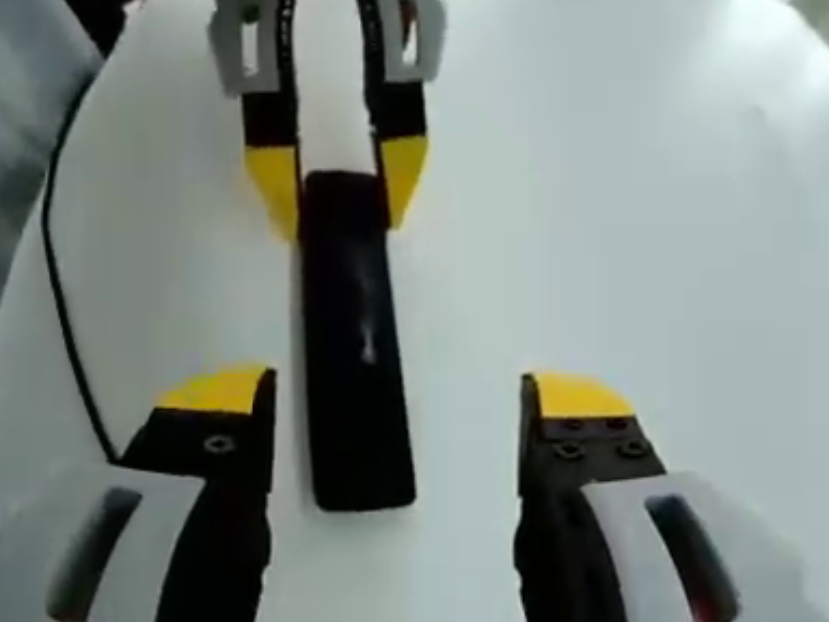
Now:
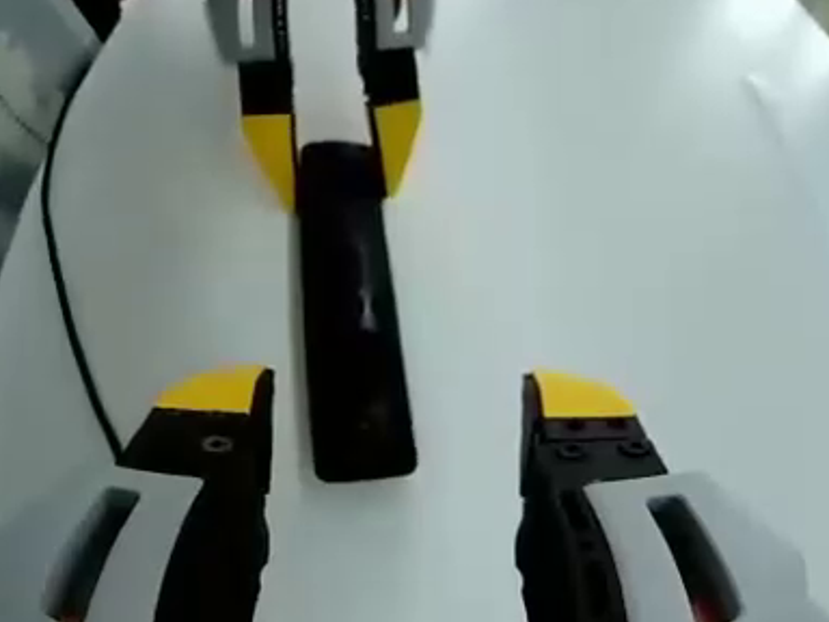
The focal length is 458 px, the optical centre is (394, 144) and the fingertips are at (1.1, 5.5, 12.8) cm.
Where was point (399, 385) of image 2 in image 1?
[399, 418]
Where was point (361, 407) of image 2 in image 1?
[361, 441]
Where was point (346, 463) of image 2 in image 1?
[345, 494]
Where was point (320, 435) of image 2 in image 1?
[319, 466]
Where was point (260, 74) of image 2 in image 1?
[263, 104]
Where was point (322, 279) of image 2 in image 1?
[324, 310]
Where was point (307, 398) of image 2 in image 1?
[307, 426]
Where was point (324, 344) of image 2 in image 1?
[325, 375]
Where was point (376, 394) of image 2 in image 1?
[376, 430]
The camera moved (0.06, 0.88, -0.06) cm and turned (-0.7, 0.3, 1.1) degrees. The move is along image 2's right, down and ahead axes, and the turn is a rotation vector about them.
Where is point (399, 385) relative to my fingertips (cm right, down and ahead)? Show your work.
Match in image 1: (399, 418)
Lens distortion: too large to triangulate
Estimated depth ≈ 15.3 cm
Right of the camera ≈ 0.2 cm
Down from the camera ≈ 8.9 cm
From the fingertips = (right, down, depth) − fingertips = (0.2, 8.9, 15.3) − (1.1, 5.5, 12.8) = (-0.9, 3.4, 2.5) cm
Would closing now pinch that exact spot? no
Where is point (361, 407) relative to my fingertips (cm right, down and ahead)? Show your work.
Match in image 1: (361, 441)
Lens distortion: too large to triangulate
Estimated depth ≈ 14.6 cm
Right of the camera ≈ -1.2 cm
Down from the camera ≈ 9.5 cm
From the fingertips = (right, down, depth) − fingertips = (-1.2, 9.5, 14.6) − (1.1, 5.5, 12.8) = (-2.3, 4.0, 1.8) cm
Would closing now pinch that exact spot? no
